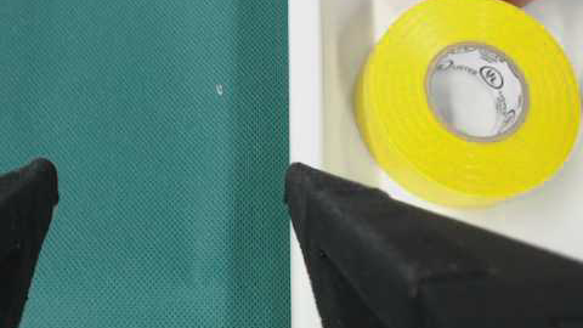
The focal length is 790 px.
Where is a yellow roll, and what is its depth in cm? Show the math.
Location: (476, 38)
Edges: (392, 27), (545, 180)
Size in the image = sqrt((545 - 392)^2 + (180 - 27)^2) = 216 px
Real size: about 7.2 cm
Distance from the camera = focal length * real size / size in the image = 790 * 7.2 / 216 = 26.3 cm
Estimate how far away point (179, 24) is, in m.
0.286
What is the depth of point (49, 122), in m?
0.272
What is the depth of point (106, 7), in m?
0.285
